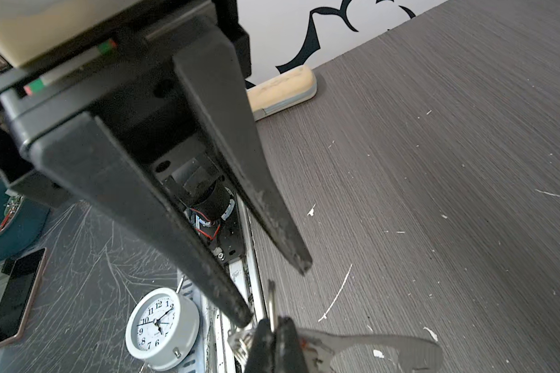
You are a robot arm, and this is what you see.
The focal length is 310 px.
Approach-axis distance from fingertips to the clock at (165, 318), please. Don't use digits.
eight inches

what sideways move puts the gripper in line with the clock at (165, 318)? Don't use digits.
left by six inches

